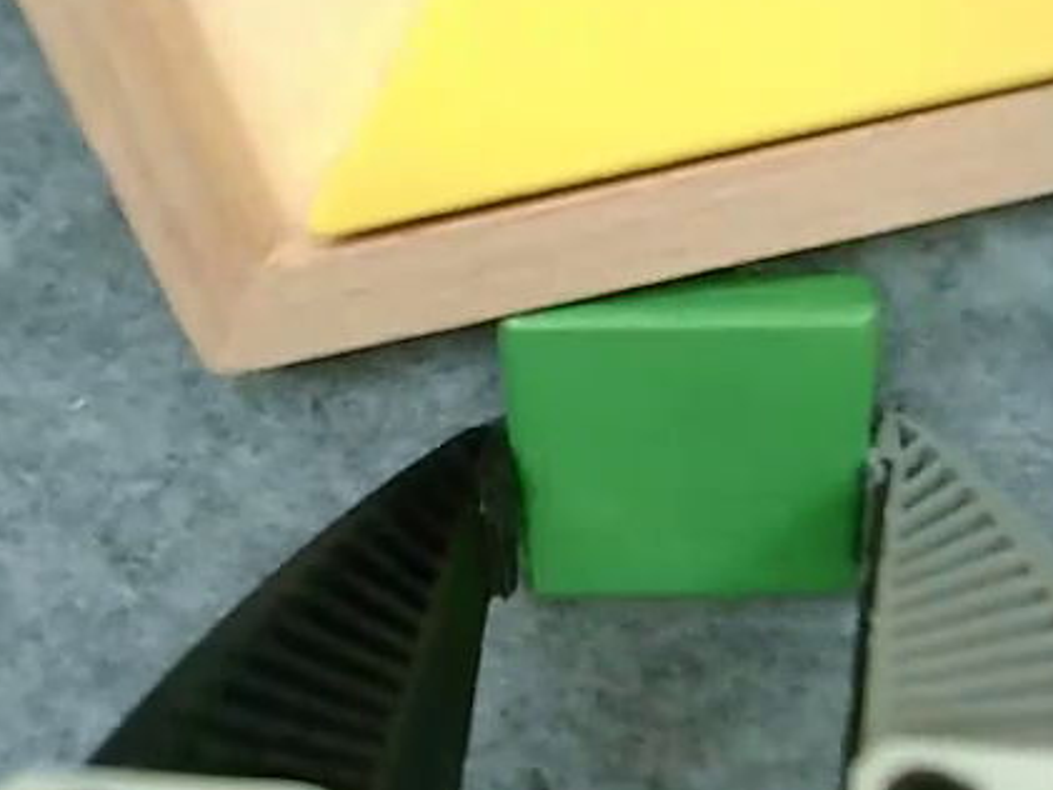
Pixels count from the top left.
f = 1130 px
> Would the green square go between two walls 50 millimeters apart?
yes
